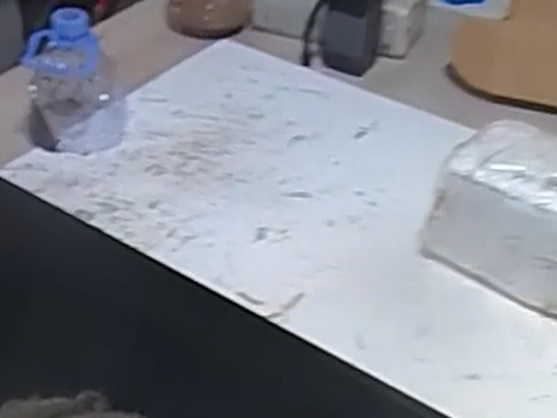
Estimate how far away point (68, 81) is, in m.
0.831
